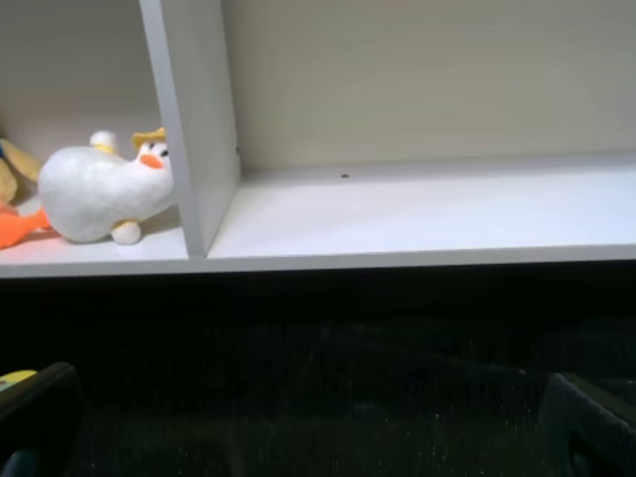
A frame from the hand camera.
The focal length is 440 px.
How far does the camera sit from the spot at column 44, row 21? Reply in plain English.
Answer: The camera is separated from the spot at column 44, row 21 by 394 mm.
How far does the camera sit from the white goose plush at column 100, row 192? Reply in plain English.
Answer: The camera is separated from the white goose plush at column 100, row 192 by 319 mm.
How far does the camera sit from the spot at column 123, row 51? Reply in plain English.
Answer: The camera is separated from the spot at column 123, row 51 by 410 mm.
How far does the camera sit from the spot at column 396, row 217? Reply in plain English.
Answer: The camera is separated from the spot at column 396, row 217 by 365 mm.
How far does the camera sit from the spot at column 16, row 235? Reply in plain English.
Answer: The camera is separated from the spot at column 16, row 235 by 343 mm.
